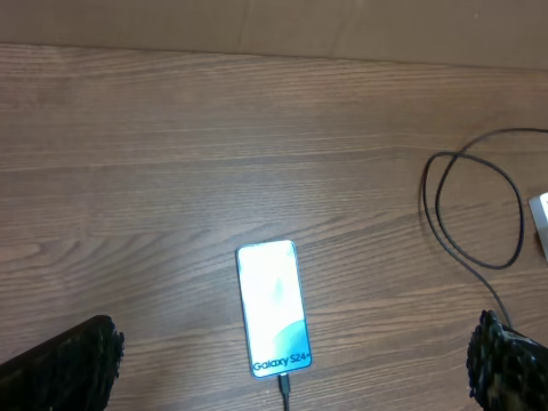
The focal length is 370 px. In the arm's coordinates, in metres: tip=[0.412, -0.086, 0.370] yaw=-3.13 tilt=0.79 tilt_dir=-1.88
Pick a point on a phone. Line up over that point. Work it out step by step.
Phone: at (277, 331)
Spot straight below the gripper: (200, 319)
Error right in the picture ≈ 0.094 m
Error up in the picture ≈ -0.015 m
Picture right, in the arm's axes = (cos(yaw), sin(yaw)) = (cos(-3.13), sin(-3.13)) = (-1.000, -0.012)
Picture up, in the arm's axes = (-sin(yaw), cos(yaw)) = (0.012, -1.000)
Move = error right * picture right + error up * picture up = 0.094 * (-1.000, -0.012) + (-0.015) * (0.012, -1.000) = (-0.094, 0.014) m
Target = tip + move = (0.412, -0.086) + (-0.094, 0.014) = (0.318, -0.072) m
Distance to move = sqrt((-0.094)^2 + 0.014^2) = 0.095 m
Lined up before moving (within 0.02 m)? 0.095 >= 0.02, so no
